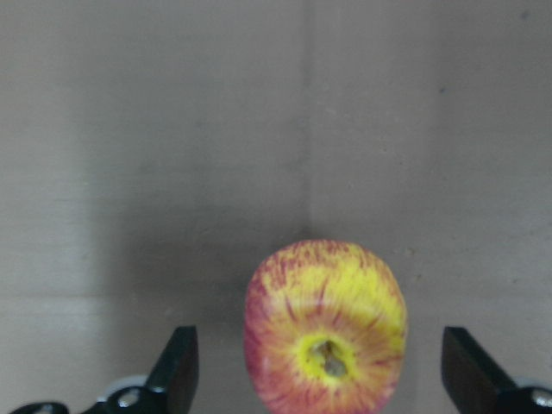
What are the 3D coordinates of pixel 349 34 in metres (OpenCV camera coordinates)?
(0.040, -0.099, 0.229)

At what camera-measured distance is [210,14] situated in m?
0.228

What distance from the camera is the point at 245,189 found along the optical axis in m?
0.241

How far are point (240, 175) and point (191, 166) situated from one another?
0.030 metres

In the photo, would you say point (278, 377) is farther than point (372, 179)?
No

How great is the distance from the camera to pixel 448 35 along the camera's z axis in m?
0.229

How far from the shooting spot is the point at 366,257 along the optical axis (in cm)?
18.3

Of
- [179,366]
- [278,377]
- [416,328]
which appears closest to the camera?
[179,366]

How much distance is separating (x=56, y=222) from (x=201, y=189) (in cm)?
9.2

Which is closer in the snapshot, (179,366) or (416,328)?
(179,366)

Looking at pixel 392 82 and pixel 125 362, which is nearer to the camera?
pixel 392 82

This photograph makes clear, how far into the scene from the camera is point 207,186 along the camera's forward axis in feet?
0.790

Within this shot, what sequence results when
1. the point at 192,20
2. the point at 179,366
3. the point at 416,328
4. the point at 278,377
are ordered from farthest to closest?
the point at 416,328
the point at 192,20
the point at 278,377
the point at 179,366

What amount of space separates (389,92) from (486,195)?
8.6 centimetres

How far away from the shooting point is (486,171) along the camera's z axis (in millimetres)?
239

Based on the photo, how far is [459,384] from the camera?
13.1 cm

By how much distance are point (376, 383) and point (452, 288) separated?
0.107m

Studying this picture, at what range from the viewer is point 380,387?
0.168m

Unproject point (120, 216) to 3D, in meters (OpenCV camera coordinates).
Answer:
(-0.097, 0.006, 0.244)

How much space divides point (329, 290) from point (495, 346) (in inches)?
6.12

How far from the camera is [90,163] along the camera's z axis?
240 mm

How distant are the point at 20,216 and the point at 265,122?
0.528 ft

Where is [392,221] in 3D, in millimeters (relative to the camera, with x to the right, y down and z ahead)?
(69, 9, 243)
